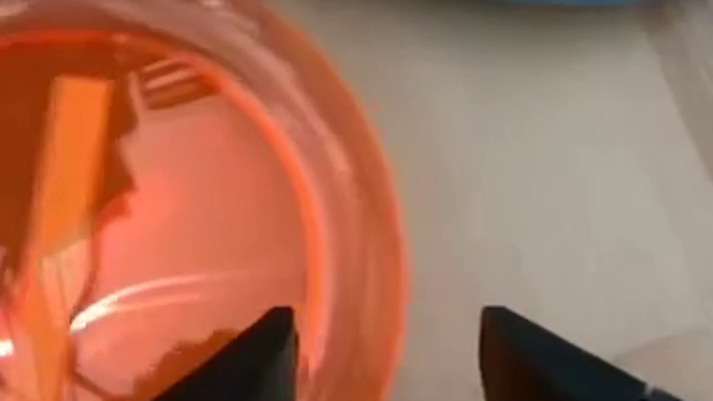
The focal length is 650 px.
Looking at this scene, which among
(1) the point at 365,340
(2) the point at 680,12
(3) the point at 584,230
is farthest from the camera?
(2) the point at 680,12

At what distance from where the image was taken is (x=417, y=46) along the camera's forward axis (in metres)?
0.181

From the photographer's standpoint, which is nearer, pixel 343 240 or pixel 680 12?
pixel 343 240

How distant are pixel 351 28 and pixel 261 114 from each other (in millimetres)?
37

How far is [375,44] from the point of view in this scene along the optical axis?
179mm

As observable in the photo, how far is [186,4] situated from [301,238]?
0.222ft

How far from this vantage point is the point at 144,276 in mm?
149

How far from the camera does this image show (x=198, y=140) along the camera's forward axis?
0.159m

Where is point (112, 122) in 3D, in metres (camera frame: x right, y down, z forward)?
(-0.060, -0.019, 0.157)

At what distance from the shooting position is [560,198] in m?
0.177

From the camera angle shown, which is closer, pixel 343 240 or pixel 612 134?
pixel 343 240

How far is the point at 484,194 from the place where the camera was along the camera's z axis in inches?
6.82

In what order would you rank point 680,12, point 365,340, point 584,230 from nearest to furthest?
1. point 365,340
2. point 584,230
3. point 680,12

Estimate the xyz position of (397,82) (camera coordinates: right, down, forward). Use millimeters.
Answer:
(11, -32, 177)

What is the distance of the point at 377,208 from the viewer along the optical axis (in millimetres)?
164

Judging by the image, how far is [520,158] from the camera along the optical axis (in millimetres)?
178

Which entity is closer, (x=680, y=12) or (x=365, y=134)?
(x=365, y=134)

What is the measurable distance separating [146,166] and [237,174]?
22 millimetres

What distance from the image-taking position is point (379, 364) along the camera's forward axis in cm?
15.5

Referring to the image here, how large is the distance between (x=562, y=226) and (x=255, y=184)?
0.271 ft

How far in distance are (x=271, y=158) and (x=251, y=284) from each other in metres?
0.032

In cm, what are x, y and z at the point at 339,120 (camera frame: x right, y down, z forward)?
(-0.4, -2.0, 16.7)

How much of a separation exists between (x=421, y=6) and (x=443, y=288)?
0.263 ft
